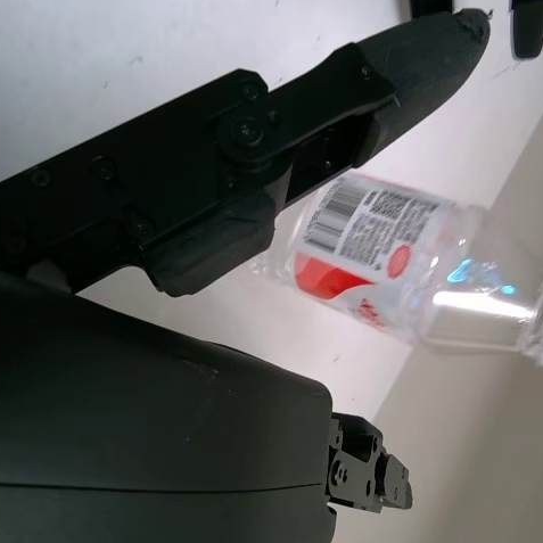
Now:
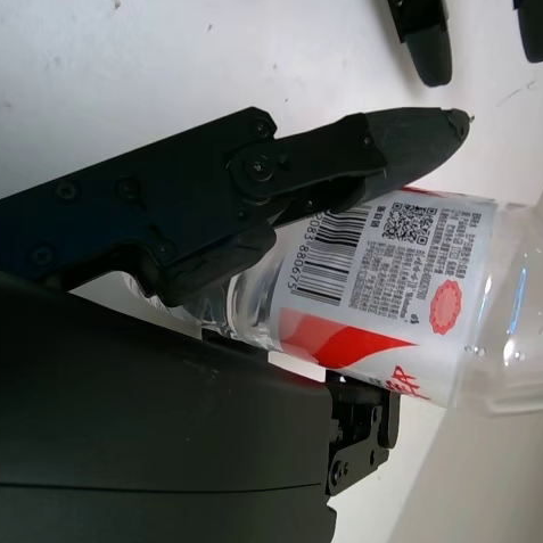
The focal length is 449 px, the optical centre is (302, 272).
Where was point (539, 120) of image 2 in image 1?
[522, 99]
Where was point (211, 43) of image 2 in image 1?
[277, 17]
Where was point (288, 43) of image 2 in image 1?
[332, 19]
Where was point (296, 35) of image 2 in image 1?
[338, 13]
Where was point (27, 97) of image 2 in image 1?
[152, 53]
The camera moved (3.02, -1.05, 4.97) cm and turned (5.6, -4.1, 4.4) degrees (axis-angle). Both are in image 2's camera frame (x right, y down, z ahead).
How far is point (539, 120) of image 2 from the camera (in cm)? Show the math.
Same point in image 1: (522, 99)
Lens distortion: small
Without the rotation = (522, 99) rotated by (-5.6, 4.1, -4.4) degrees = (542, 125)
Parallax in y = 125 - 120 = 5 px, too small to triangulate
Depth by eye ≈ 53.4 cm
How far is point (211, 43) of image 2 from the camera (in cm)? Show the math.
Same point in image 1: (277, 17)
Lens distortion: small
Without the rotation = (277, 17) rotated by (-5.6, 4.1, -4.4) degrees = (293, 74)
Parallax in x = 293 - 211 = 82 px
Pixels from centre = 293 - 302 = -9 px
Depth = (focal length × move right - pixels from centre × move ahead) / parallax = (449 × 3.02 - (-9) × 4.97) / 82 = (1355.98 - (-44.73)) / 82 = 1400.71 / 82 = 17.1 cm
